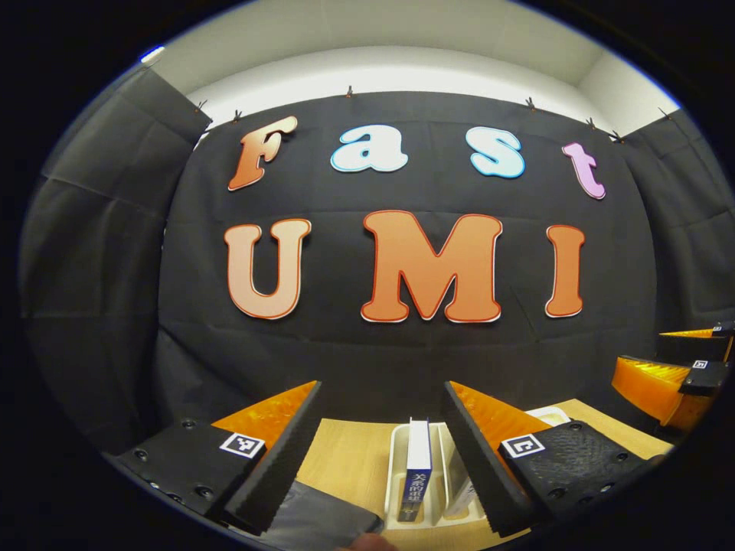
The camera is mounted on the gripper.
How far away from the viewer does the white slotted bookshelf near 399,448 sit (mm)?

356 mm

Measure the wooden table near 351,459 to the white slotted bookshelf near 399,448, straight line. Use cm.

20.5 cm

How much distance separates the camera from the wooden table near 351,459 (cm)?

45.0 cm

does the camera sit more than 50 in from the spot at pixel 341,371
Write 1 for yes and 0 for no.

0

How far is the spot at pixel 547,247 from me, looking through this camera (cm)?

56.4 cm

